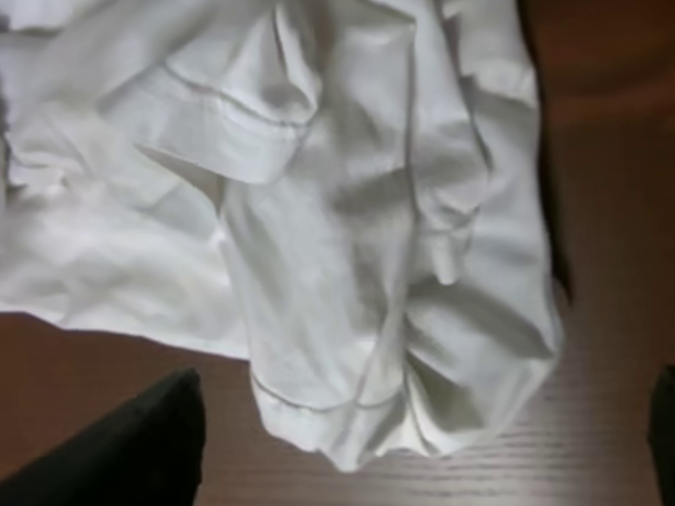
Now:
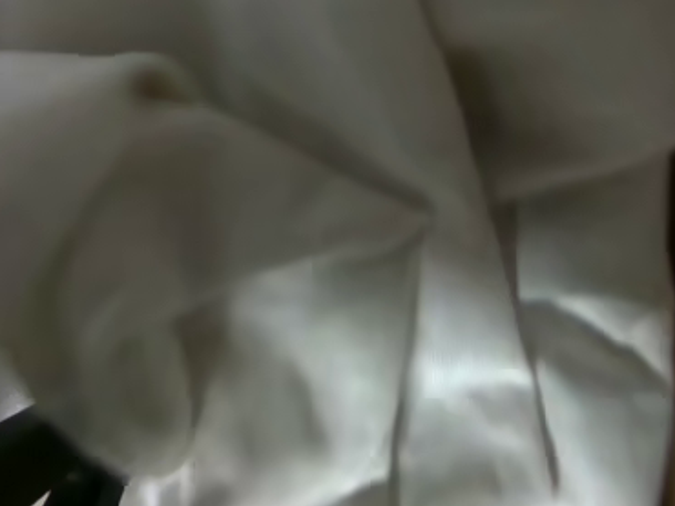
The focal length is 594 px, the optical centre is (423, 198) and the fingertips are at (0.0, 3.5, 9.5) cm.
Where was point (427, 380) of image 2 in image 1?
[421, 118]
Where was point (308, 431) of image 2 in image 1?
[369, 129]
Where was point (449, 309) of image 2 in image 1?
[428, 77]
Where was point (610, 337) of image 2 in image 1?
[502, 100]
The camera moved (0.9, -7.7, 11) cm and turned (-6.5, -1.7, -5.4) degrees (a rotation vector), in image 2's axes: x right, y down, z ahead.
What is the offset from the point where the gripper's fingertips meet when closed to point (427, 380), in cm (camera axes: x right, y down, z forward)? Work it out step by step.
Same point in image 1: (421, 118)
Lens distortion: small
Without the rotation = (421, 118) rotated by (6.5, 1.7, 5.4) degrees = (450, 49)
Disparity in y = 49 − 380 = -331 px
Pixels from centre = 49 − 198 = -149 px
Depth = (focal length × move down − pixels from centre × move ahead) / disparity = (594 × (-7.7) − (-149) × 11) / (-331) = (-4573.8 − (-1639)) / (-331) = -2934.8 / (-331) = 8.9 cm
Right of the camera = (x − centre x) × depth / focal length = (427 − 423) × 8.9 / 594 = 0.1 cm
Down from the camera = (y − centre y) × depth / focal length = (380 − 198) × 8.9 / 594 = 2.7 cm
From the fingertips = (right, down, depth) − fingertips = (0.1, 2.7, 8.9) − (0.0, 3.5, 9.5) = (0.1, -0.8, -0.6) cm
Between the fingers? yes
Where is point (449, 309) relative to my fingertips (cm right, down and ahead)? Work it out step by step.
Same point in image 1: (428, 77)
Lens distortion: small
Without the rotation = (428, 77) rotated by (6.5, 1.7, 5.4) degrees = (461, 7)
Disparity in y = 7 − 309 = -302 px
Pixels from centre = 7 − 198 = -191 px
Depth = (focal length × move down − pixels from centre × move ahead) / disparity = (594 × (-7.7) − (-191) × 11) / (-302) = (-4573.8 − (-2101)) / (-302) = -2472.8 / (-302) = 8.2 cm
Right of the camera = (x − centre x) × depth / focal length = (449 − 423) × 8.2 / 594 = 0.4 cm
Down from the camera = (y − centre y) × depth / focal length = (309 − 198) × 8.2 / 594 = 1.5 cm
From the fingertips = (right, down, depth) − fingertips = (0.4, 1.5, 8.2) − (0.0, 3.5, 9.5) = (0.4, -2.0, -1.3) cm
Between the fingers? no
